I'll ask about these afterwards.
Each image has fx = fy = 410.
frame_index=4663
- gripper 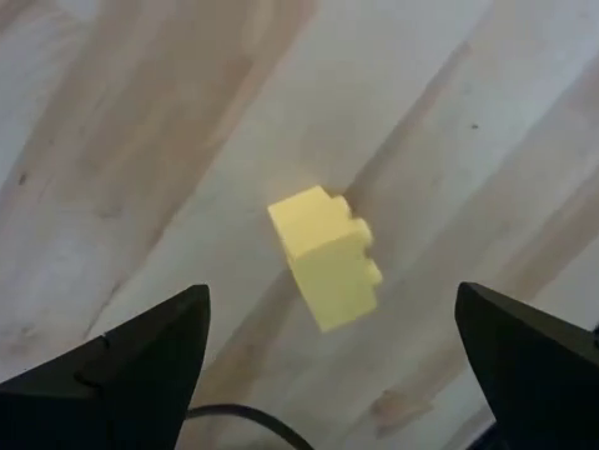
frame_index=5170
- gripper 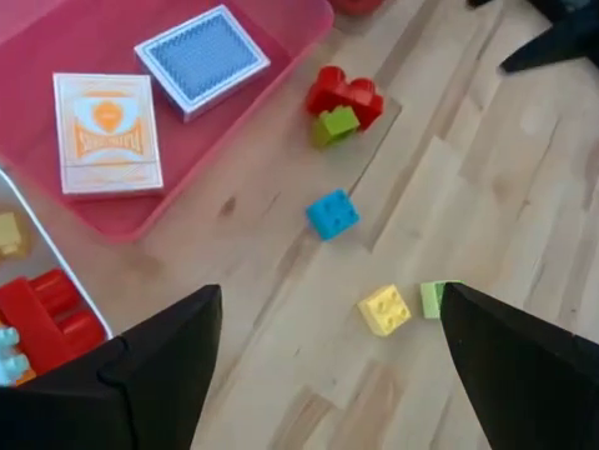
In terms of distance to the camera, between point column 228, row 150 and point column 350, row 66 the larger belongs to point column 350, row 66.
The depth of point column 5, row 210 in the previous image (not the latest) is 11.1 cm.
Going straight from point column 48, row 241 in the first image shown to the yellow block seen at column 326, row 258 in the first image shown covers 8.2 cm.
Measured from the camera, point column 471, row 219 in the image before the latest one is 16.2 cm away.
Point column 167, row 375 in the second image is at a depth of 7.2 cm.
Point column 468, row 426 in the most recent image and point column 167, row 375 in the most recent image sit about 37.5 cm from each other.
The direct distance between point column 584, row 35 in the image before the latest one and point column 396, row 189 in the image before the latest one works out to 8.2 cm.
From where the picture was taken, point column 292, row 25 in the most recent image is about 36.3 cm away.
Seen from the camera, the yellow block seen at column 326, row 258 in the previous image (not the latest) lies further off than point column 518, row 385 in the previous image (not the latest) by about 3.2 cm.
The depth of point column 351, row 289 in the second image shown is 35.3 cm.
